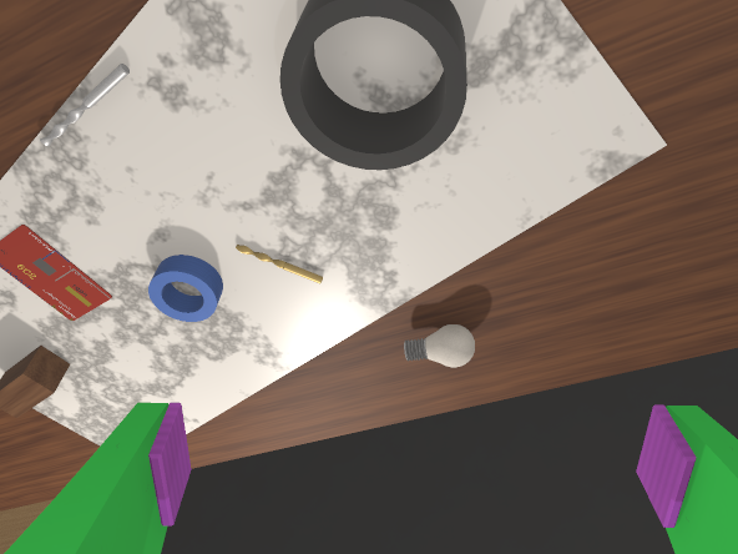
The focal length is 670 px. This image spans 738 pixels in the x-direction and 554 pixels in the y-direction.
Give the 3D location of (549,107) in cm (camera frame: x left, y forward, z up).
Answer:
(-10.6, 39.4, 10.0)

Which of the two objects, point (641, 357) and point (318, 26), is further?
point (641, 357)

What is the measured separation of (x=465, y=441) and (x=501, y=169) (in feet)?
1.93

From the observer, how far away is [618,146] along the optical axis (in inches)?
15.99

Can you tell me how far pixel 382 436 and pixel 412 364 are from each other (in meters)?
0.48

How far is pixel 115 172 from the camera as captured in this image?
454mm

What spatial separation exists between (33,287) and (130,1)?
264 mm

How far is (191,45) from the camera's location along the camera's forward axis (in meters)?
0.39

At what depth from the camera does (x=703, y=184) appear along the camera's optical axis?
16.49 inches

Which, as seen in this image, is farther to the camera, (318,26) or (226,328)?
(226,328)

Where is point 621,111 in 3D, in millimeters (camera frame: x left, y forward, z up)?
(-148, 391, 97)

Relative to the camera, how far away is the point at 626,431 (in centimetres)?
83.0

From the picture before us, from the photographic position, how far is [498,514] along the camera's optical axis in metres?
0.83

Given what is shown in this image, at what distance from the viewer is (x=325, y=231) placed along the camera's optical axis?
47.1 centimetres

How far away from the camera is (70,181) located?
463mm

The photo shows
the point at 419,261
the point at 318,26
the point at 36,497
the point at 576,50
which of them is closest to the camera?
the point at 318,26

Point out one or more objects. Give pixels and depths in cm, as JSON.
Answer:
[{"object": "card", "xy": [47, 273], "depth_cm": 52.3}, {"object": "block", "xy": [29, 382], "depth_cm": 56.6}, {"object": "bulb", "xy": [443, 346], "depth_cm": 49.9}]

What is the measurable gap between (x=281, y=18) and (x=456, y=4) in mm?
98
